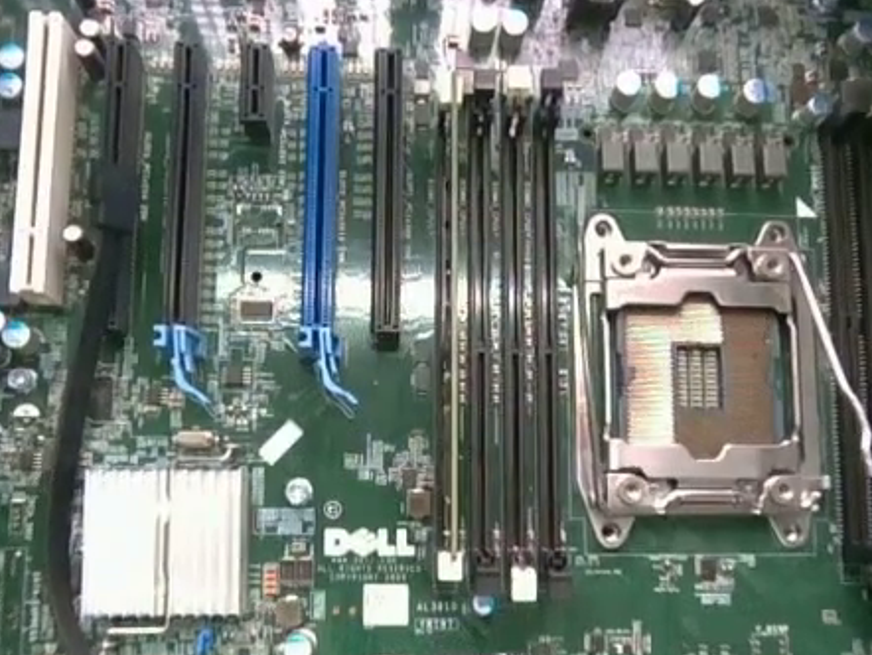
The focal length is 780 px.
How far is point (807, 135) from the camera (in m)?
0.253
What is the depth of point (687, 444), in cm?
23.6
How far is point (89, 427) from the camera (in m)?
0.230
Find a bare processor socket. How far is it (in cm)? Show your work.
Position in the image: (693, 385)
Opposite edges: (698, 246), (701, 514)
Size in pixels = √((701 - 698)² + (514 - 246)²) = 268 px
Physical size ≈ 8.4 cm
Depth = focal length × physical size / size in pixels = 780 × 8.4 / 268 = 24.4 cm
